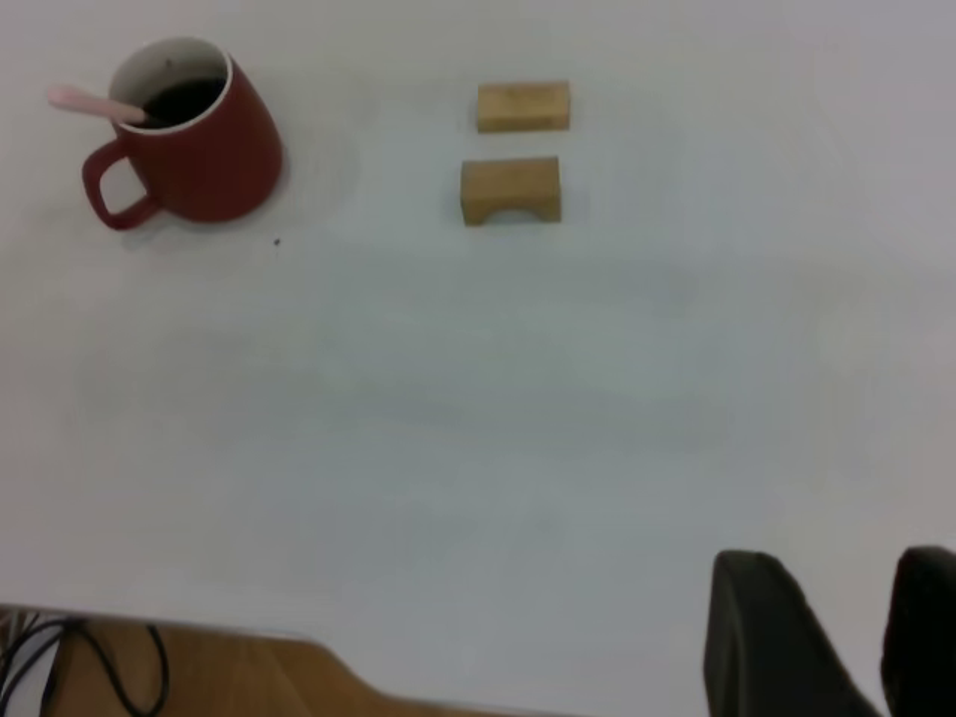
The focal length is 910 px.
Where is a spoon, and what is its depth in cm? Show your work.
Pixel: (67, 97)
Edge pixels: (48, 92), (158, 121)
Apparent span = sqrt((158 - 48)^2 + (121 - 92)^2) = 114 px
True span ≈ 6.7 cm
Distance from the camera = focal length * true span / apparent span = 910 * 6.7 / 114 = 53.5 cm
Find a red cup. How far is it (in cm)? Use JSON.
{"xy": [211, 168], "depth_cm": 55.5}
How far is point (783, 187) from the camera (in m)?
0.558
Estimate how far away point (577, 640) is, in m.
0.453
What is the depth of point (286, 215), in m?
0.590
